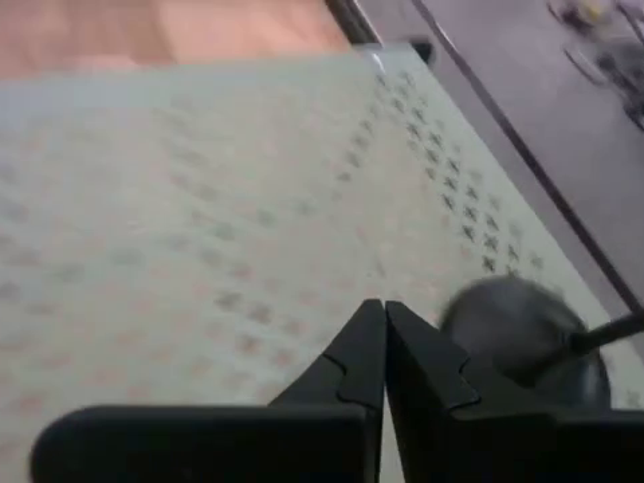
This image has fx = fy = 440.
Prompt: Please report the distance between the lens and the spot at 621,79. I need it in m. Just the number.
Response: 2.407

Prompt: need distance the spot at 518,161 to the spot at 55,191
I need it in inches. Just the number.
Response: 74.6

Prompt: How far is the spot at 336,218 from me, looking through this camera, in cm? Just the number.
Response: 16.7

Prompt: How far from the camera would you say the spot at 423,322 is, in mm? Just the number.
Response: 88

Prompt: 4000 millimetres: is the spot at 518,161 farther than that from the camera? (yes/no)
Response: No

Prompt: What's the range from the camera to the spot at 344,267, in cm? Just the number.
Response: 15.8

